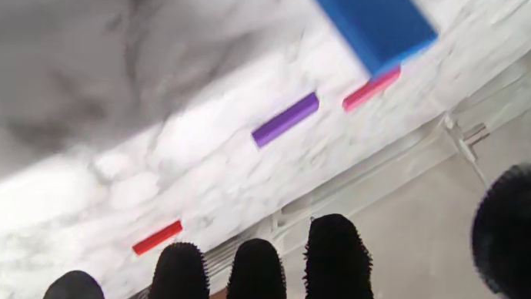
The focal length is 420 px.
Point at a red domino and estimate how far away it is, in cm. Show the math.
Position in the image: (363, 94)
Edges: (343, 108), (400, 69)
Size in the image = √((400 - 343)² + (108 - 69)²) = 69 px
Actual size ≈ 4.6 cm
Depth = focal length × actual size / size in the image = 420 × 4.6 / 69 = 28.0 cm
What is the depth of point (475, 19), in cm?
31.0
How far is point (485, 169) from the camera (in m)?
0.86
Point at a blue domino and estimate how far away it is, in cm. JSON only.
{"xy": [387, 31], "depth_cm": 10.2}
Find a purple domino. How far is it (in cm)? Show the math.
Position in the image: (281, 123)
Edges: (254, 141), (318, 98)
Size in the image = √((318 - 254)² + (141 - 98)²) = 77 px
Actual size ≈ 4.4 cm
Depth = focal length × actual size / size in the image = 420 × 4.4 / 77 = 24.0 cm
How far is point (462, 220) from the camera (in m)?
0.81
